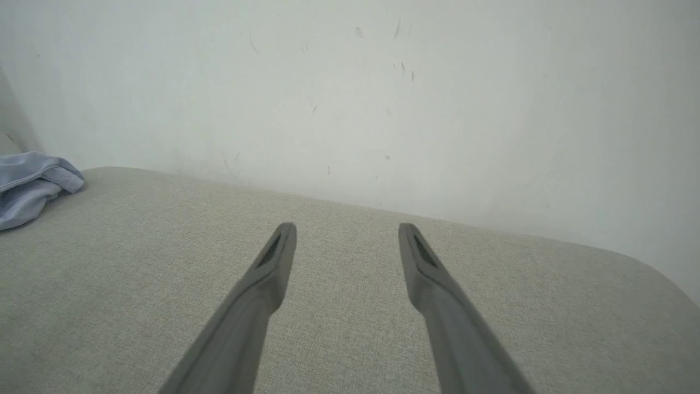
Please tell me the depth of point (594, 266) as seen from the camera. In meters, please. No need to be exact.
0.36 meters
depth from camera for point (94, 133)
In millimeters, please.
740 millimeters
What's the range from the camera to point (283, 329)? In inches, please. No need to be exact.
9 inches
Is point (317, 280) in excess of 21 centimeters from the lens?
yep
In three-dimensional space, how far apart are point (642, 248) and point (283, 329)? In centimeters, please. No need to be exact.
68 centimeters
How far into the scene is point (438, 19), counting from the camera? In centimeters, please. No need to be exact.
41 centimeters
